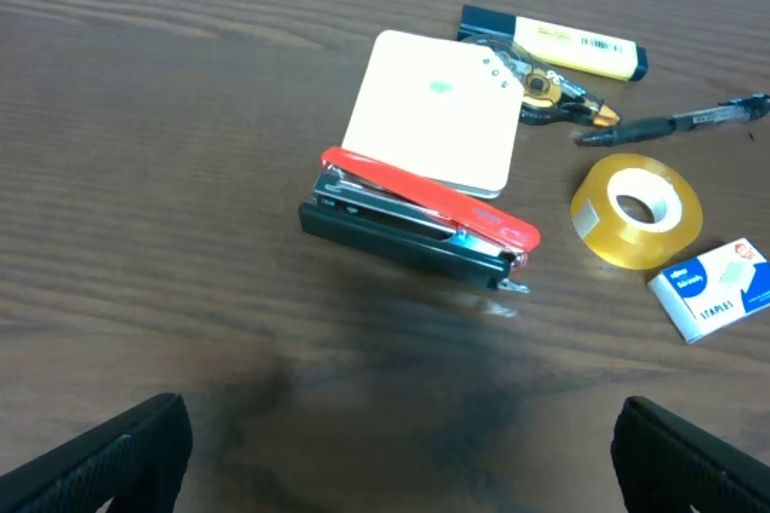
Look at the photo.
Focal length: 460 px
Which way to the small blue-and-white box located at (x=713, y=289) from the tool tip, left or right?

right

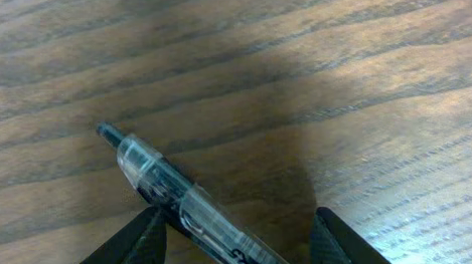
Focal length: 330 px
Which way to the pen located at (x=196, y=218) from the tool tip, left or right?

left

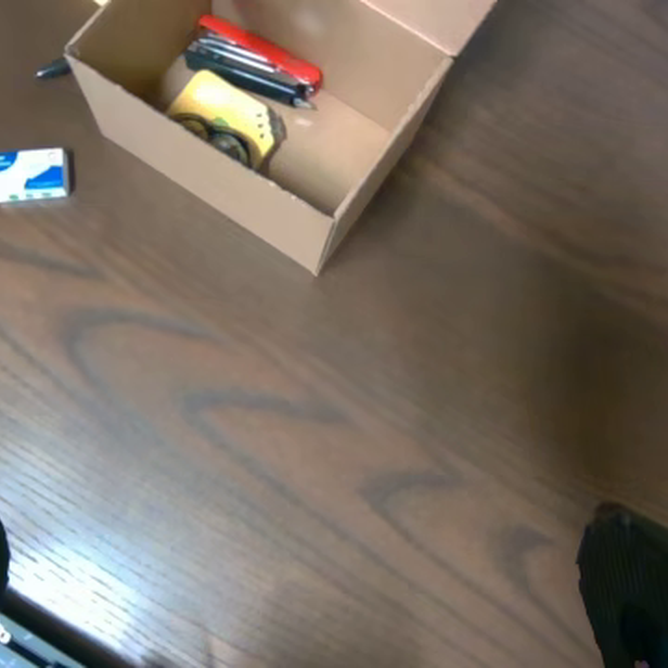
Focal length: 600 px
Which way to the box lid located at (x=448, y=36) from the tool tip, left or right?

right

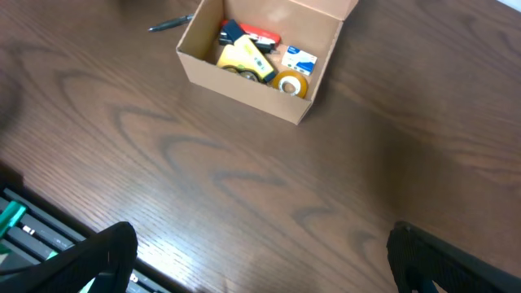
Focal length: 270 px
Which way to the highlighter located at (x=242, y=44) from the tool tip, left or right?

left

